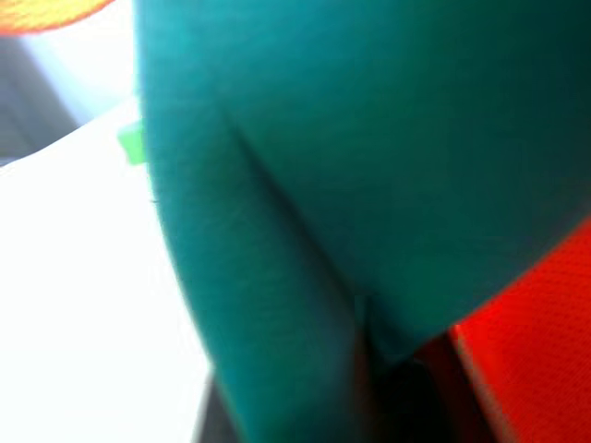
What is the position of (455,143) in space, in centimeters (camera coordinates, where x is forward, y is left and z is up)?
(5.8, -2.6, 1.2)

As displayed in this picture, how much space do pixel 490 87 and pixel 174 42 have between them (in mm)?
47

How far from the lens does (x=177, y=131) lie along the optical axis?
54 mm

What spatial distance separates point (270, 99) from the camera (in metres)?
0.056

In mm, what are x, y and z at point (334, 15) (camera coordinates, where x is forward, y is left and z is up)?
(52, -6, 30)

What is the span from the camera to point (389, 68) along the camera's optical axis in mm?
54

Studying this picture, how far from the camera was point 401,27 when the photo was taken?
52 millimetres

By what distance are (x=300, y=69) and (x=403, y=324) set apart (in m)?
0.046

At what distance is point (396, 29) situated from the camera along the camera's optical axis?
5.2 cm

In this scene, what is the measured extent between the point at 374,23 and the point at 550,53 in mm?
26

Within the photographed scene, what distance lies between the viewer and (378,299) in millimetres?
64

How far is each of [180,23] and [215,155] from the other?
0.060 feet

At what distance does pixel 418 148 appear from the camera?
0.058 meters

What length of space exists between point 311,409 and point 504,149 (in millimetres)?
52

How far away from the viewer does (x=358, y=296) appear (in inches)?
2.51

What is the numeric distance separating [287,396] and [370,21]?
5.8 cm

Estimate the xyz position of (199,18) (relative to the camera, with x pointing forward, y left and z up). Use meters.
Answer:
(0.048, 0.012, 0.027)

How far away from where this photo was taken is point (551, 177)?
5.9 centimetres
